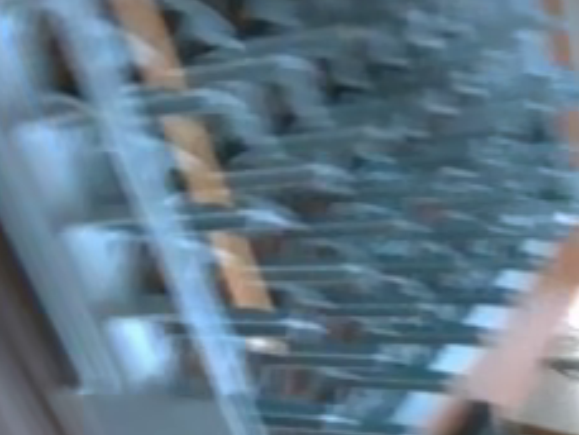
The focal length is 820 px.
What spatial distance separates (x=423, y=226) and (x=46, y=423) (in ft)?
1.020

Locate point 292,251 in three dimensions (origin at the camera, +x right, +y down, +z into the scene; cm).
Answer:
(0.3, 2.1, 50.0)

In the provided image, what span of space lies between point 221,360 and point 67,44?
124mm

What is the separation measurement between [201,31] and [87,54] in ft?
0.540

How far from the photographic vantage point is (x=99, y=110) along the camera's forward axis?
29.7 cm

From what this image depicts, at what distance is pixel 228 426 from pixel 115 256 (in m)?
0.080

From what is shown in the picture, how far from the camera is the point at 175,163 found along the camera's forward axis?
43.0cm

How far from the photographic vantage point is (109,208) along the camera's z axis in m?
0.330

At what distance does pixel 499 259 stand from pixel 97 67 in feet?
1.455

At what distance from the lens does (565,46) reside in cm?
68.9

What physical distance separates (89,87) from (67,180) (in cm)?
4.8

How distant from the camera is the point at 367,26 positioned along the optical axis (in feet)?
1.854

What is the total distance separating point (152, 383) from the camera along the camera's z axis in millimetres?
353

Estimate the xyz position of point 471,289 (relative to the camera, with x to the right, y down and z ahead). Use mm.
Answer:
(143, 56, 635)

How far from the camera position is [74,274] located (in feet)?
1.118

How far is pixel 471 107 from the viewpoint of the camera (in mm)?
642

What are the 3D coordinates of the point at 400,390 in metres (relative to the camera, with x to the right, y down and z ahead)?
(0.069, 0.108, 0.507)

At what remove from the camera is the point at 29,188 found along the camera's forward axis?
331 mm
